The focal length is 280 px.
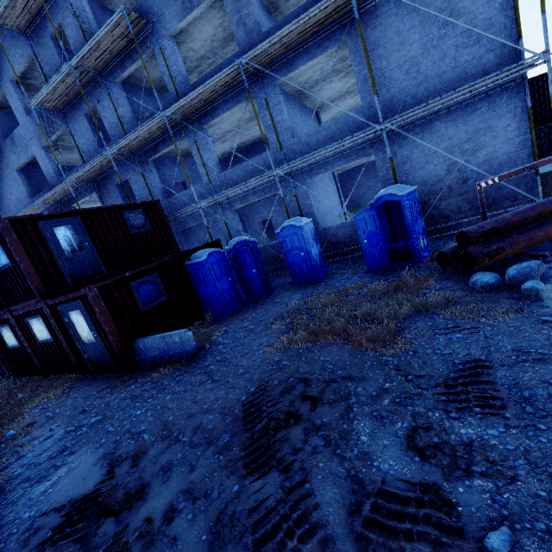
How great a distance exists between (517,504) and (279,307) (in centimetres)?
689

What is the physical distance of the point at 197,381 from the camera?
5949 millimetres

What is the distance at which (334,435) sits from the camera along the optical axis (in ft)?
11.3

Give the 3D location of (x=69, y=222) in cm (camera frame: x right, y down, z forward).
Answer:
(-703, -181, 940)

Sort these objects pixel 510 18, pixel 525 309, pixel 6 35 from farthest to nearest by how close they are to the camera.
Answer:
pixel 6 35
pixel 510 18
pixel 525 309

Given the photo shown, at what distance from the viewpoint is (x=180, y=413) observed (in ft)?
16.4

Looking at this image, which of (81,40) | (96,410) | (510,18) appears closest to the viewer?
(96,410)

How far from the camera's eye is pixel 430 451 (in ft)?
9.46

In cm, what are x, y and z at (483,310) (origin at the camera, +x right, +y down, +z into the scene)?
(371, 62, 494)

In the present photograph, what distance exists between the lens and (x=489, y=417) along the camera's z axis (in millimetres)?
3029

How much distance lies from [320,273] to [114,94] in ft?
47.1

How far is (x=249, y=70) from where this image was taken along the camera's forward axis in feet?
35.4

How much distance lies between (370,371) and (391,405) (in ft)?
2.65

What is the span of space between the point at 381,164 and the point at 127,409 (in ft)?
36.9

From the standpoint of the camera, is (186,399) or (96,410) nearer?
(186,399)

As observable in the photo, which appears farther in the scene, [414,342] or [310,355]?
[310,355]

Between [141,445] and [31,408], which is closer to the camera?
[141,445]

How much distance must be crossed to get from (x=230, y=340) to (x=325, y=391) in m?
3.84

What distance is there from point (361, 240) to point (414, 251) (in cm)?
156

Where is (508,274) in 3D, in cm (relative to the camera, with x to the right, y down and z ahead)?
(456, -3, 542)

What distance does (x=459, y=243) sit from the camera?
267 inches

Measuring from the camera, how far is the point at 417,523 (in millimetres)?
2402

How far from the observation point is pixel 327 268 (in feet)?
36.4
